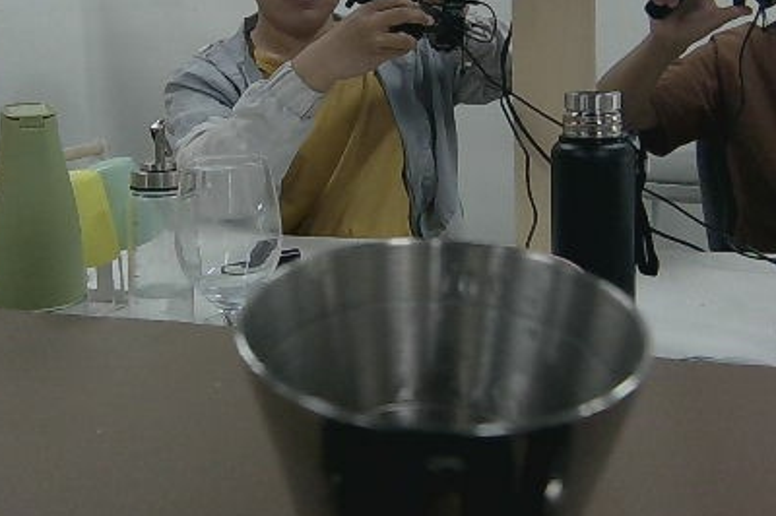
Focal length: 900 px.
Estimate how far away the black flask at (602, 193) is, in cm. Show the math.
Physical size: about 6.8 cm
Endpoints: (551, 193), (635, 193)
Apparent size = 635 - 551 = 84 px
Distance = focal length * physical size / apparent size = 900 * 6.8 / 84 = 72.9 cm
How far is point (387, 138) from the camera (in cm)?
140.7
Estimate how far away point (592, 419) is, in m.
0.216
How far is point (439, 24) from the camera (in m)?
1.171
